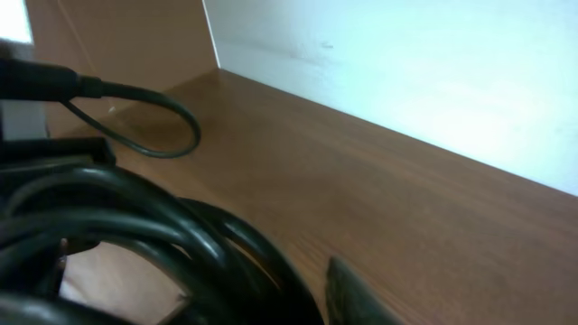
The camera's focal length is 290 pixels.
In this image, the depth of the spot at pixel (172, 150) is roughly 75 cm.
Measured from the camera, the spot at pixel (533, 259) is 45 cm away.
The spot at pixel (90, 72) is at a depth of 83 cm.
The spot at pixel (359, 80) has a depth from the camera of 74 cm.
